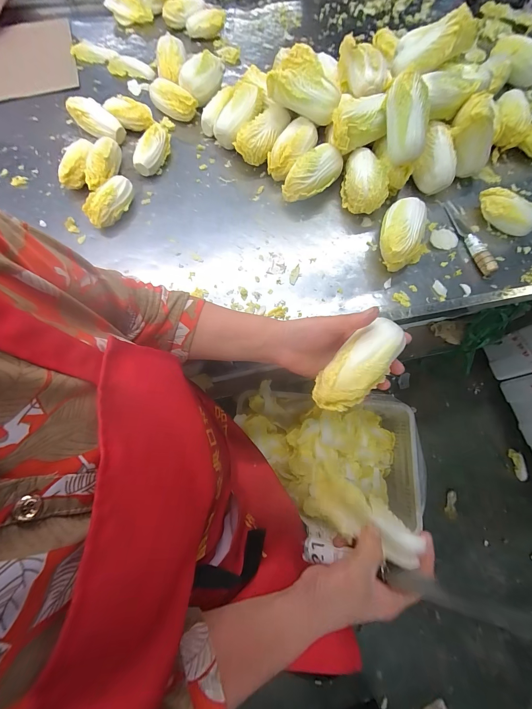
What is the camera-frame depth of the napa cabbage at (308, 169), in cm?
58.6
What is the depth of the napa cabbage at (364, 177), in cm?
58.0
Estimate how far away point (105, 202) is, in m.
0.535
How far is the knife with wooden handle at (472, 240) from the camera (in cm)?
57.2
